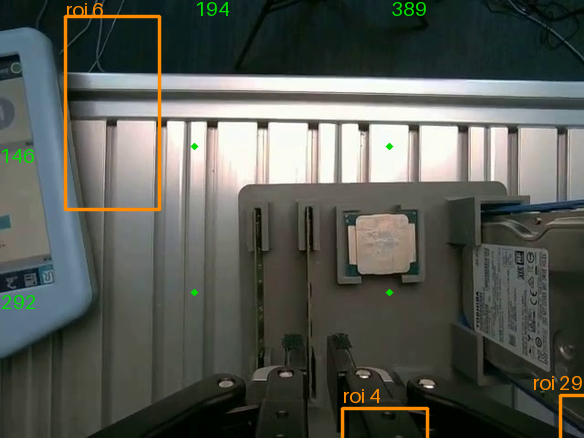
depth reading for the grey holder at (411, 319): 11 inches
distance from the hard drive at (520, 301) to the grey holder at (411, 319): 3 inches
